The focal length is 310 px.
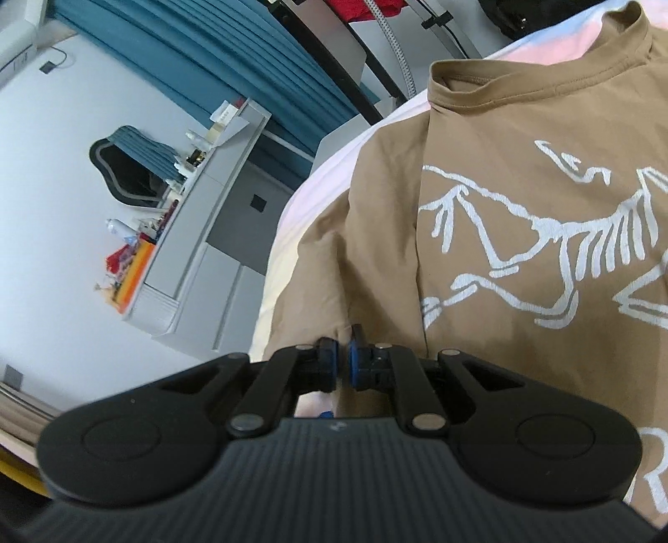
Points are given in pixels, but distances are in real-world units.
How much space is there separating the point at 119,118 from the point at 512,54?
1.897 m

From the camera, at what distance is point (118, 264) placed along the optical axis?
3.396 ft

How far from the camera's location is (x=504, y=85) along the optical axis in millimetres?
194

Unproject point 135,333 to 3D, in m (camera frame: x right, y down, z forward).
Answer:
(-0.935, 0.326, 1.160)

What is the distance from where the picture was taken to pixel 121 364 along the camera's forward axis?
1.073 m

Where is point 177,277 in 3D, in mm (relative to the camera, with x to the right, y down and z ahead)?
(-595, 56, 1015)

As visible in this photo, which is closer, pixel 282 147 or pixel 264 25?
pixel 264 25

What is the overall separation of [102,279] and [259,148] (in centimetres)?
120.6

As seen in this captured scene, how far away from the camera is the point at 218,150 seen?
1291mm

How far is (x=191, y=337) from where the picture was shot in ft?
3.270

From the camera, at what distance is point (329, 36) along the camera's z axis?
701 mm

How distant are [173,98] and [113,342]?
4.846 feet

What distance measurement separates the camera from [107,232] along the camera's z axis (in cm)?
116.3

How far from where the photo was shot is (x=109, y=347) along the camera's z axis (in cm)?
105.2

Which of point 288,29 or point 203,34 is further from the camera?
point 203,34

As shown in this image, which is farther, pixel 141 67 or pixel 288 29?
pixel 141 67

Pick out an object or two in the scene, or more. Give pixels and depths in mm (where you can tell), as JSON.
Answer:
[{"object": "grey dresser", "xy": [201, 234], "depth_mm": 1131}, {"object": "tan T-shirt", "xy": [522, 259]}]

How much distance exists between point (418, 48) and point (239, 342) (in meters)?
1.464
